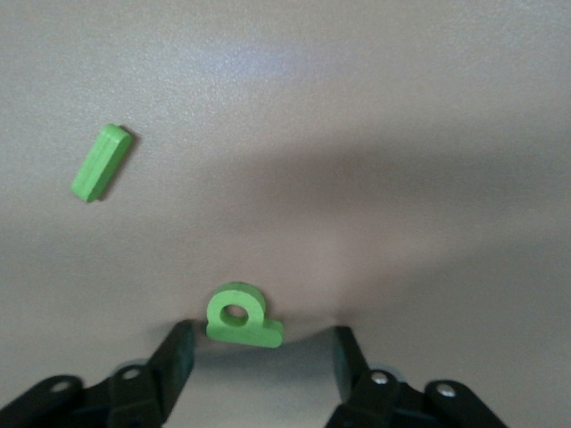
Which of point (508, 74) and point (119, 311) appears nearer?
point (508, 74)

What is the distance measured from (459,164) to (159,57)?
0.393 ft

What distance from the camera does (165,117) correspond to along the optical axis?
0.132 metres

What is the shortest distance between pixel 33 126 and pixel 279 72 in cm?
10.0

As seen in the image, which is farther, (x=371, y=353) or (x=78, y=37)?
(x=371, y=353)

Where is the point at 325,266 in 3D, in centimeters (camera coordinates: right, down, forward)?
(1.5, 2.1, 14.2)

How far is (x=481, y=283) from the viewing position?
0.461ft

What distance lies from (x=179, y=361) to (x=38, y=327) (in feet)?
0.242

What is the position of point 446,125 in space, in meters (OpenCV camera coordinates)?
(0.059, -0.033, 0.127)

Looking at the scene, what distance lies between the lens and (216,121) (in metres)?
0.132

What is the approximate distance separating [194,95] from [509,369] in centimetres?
17.4

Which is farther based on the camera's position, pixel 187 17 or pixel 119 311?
pixel 119 311

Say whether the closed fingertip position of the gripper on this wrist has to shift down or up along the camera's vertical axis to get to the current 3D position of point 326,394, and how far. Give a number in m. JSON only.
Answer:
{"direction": "down", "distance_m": 0.022}

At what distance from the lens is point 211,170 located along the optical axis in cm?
13.6

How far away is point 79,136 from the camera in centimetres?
13.6

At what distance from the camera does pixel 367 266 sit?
14.1cm

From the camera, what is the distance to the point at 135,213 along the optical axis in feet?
0.465

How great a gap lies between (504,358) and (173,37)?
0.187 metres

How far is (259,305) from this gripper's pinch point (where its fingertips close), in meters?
0.034

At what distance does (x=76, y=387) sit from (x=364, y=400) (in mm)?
87

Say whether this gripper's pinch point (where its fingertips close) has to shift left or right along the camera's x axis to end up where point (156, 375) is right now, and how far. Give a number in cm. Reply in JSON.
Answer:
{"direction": "left", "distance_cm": 3.4}

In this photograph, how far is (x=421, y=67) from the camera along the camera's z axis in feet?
0.405

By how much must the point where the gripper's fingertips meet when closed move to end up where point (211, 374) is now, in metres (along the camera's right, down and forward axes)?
(-0.024, 0.013, -0.006)

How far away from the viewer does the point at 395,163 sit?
13.1 centimetres

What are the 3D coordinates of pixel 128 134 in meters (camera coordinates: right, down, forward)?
(-0.060, -0.031, 0.130)
